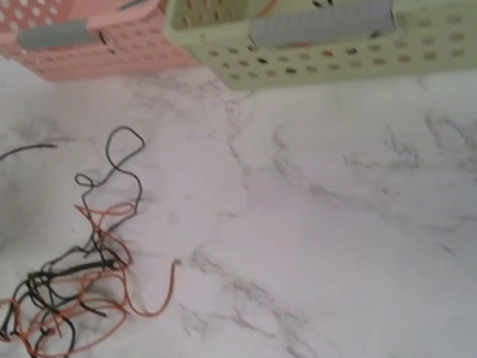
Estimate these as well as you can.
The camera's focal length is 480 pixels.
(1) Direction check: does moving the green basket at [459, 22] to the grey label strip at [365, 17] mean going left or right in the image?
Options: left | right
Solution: left
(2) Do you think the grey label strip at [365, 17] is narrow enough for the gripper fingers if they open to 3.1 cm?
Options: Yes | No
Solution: Yes
